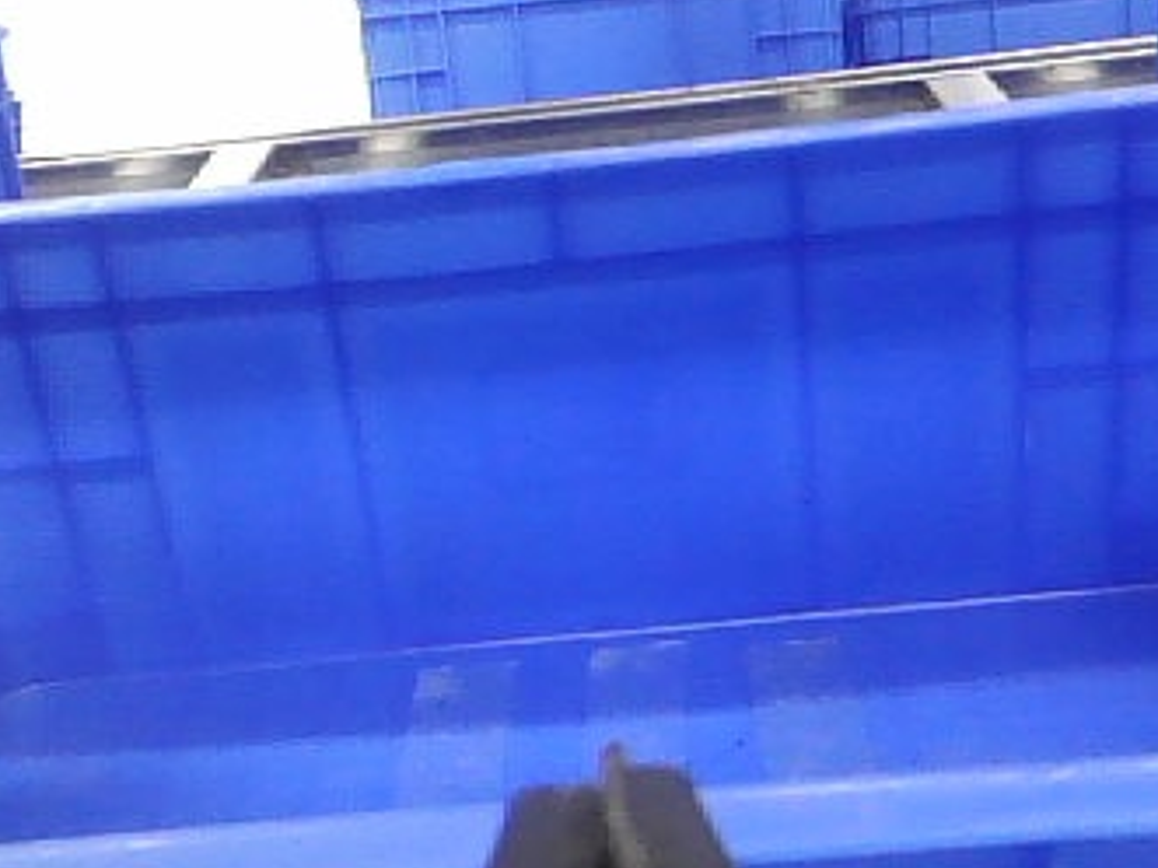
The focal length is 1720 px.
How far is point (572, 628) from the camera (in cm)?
55.6
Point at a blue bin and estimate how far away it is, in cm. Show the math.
Position in the image: (725, 12)
Edges: (367, 52), (836, 1)
Size in pixels = sqrt((836 - 367)^2 + (52 - 1)^2) = 472 px
Actual size: about 43.0 cm
Depth = focal length * actual size / size in pixels = 1720 * 43.0 / 472 = 156.7 cm
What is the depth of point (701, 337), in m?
0.516
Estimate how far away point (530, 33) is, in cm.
157.7
